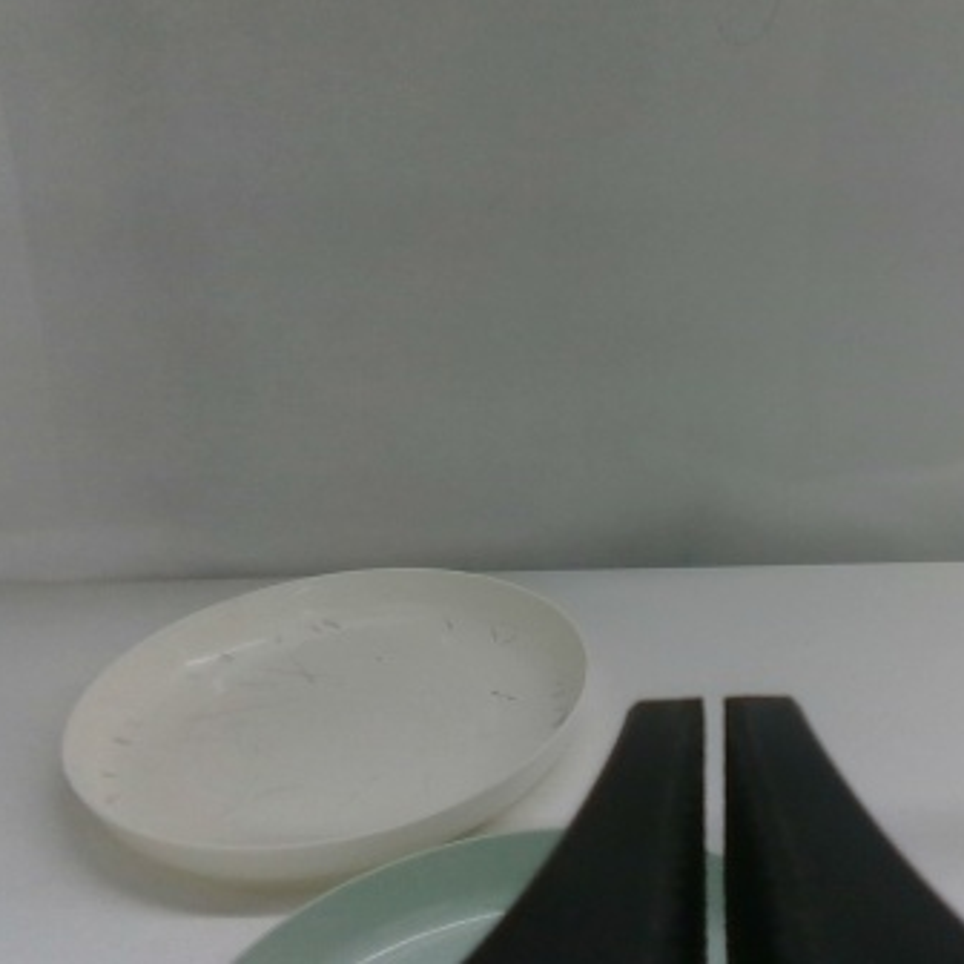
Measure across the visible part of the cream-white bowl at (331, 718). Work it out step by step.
Actual size ≈ 18.1 cm
Edges: (87, 804), (580, 639)
Size in the image = sqrt((580 - 87)^2 + (804 - 639)^2) = 520 px
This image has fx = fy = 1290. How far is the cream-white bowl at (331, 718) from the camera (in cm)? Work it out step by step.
Distance from the camera = focal length * actual size / size in the image = 1290 * 18.1 / 520 = 44.9 cm
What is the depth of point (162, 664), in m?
0.513
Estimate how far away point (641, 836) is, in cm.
8.9
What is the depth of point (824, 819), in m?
0.091
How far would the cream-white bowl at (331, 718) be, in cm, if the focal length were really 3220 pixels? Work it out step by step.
Distance from the camera = focal length * actual size / size in the image = 3220 * 18.1 / 520 = 112.1 cm
